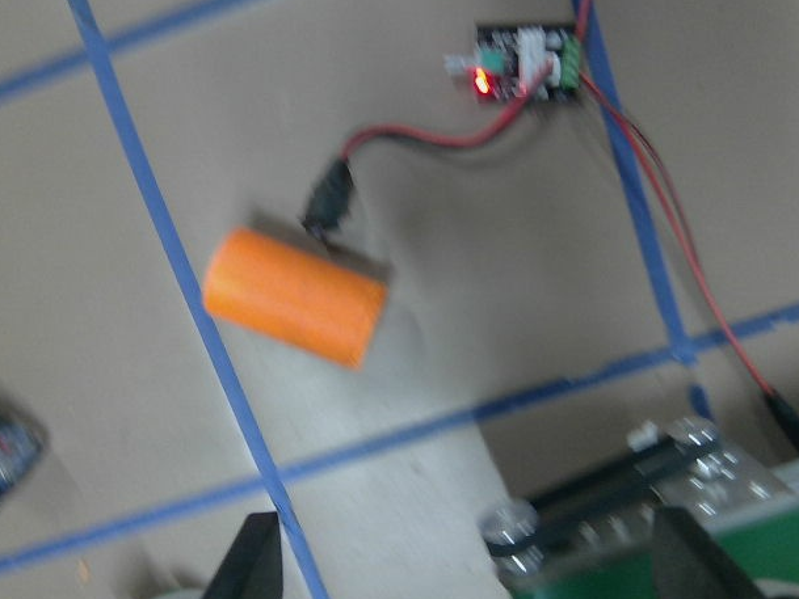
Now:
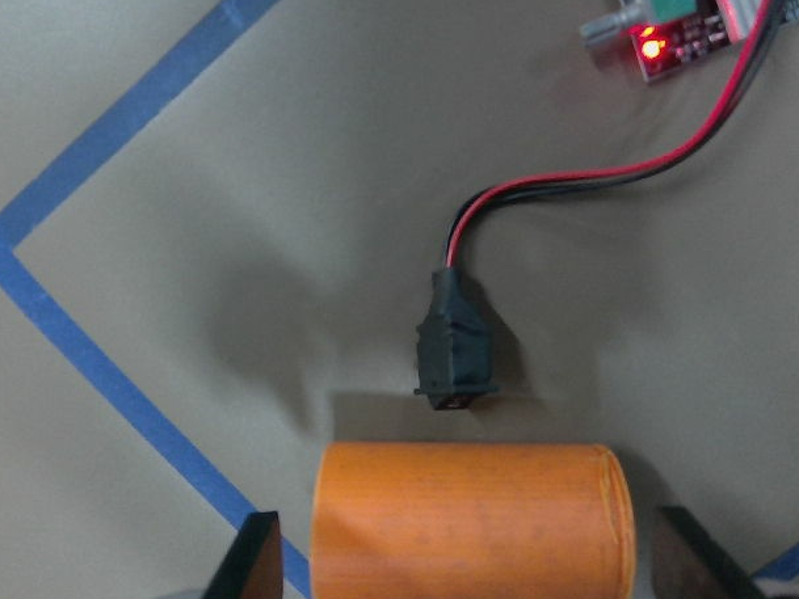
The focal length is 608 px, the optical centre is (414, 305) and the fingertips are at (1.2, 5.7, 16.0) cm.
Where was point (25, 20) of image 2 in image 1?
out of view
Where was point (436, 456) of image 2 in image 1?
[295, 254]
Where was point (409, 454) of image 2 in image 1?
[281, 247]
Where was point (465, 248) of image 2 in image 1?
[354, 153]
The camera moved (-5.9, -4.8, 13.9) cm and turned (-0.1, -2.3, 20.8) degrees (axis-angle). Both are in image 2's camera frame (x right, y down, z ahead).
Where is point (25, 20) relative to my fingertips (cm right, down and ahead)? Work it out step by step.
Match in image 1: out of view, so can't triangulate
Depth ~ 16.5 cm
Right of the camera = (x - centre x) * depth / focal length = (25 - 414) * 16.5 / 608 = -10.6 cm
Down from the camera = (y - centre y) * depth / focal length = (20 - 305) * 16.5 / 608 = -7.7 cm
Offset = (right, down, depth) - fingertips = (-10.6, -7.7, 16.5) - (1.2, 5.7, 16.0) = (-11.8, -13.4, 0.5) cm
Between the fingers? no
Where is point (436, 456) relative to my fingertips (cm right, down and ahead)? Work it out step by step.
Match in image 1: (295, 254)
Lens distortion: small
Without the rotation = (295, 254) rotated by (0.1, 2.3, -20.8) degrees = (309, 294)
Shift in y = 294 - 456 = -162 px
Pixels from centre = 294 - 305 = -11 px
Depth = (focal length * move down - pixels from centre * move ahead) / shift = (608 * (-4.8) - (-11) * 13.9) / (-162) = (-2918.4 - (-152.9)) / (-162) = -2765.5 / (-162) = 17.1 cm
Right of the camera = (x - centre x) * depth / focal length = (436 - 414) * 17.1 / 608 = 0.6 cm
Down from the camera = (y - centre y) * depth / focal length = (456 - 305) * 17.1 / 608 = 4.2 cm
Offset = (right, down, depth) - fingertips = (0.6, 4.2, 17.1) - (1.2, 5.7, 16.0) = (-0.6, -1.5, 1.1) cm
Between the fingers? maybe
